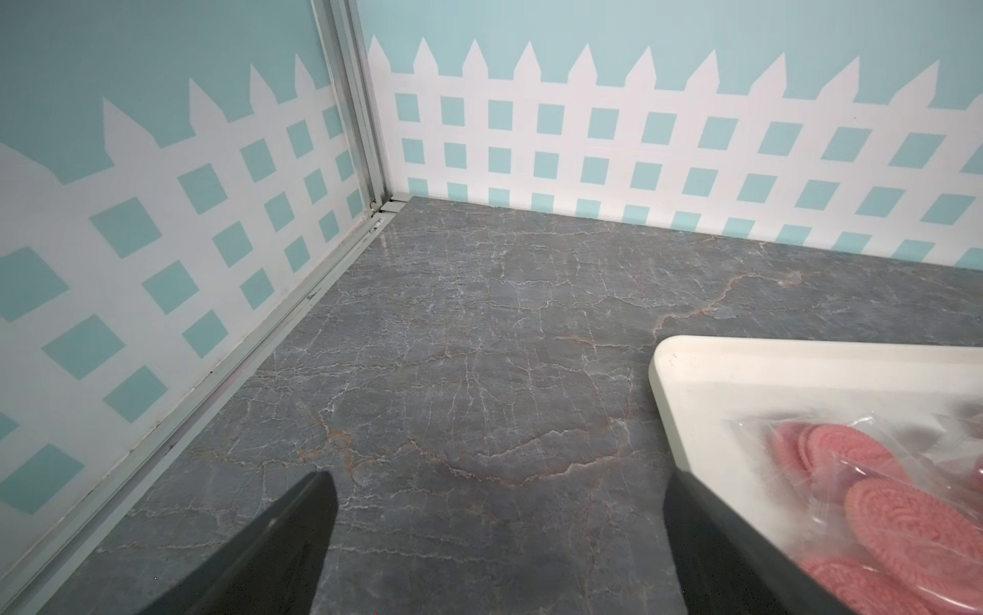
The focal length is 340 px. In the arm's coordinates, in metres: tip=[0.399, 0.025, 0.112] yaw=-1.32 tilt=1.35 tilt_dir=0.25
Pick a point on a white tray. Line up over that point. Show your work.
White tray: at (718, 381)
Where the gripper would land: (491, 595)
Error right in the image: about 0.156 m
Error up in the image: about 0.109 m
Image right, in the arm's axes = (cos(yaw), sin(yaw)) = (cos(-1.32), sin(-1.32)) = (0.248, -0.969)
Image up, in the arm's axes = (-sin(yaw), cos(yaw)) = (0.969, 0.248)
Move = error right * image right + error up * image up = 0.156 * (0.248, -0.969) + 0.109 * (0.969, 0.248) = (0.144, -0.124) m
Target = tip + move = (0.399, 0.025) + (0.144, -0.124) = (0.543, -0.099) m
Length of the move = sqrt(0.144^2 + (-0.124)^2) = 0.190 m
Already lined up (within 0.02 m)? 0.190 >= 0.02, so no
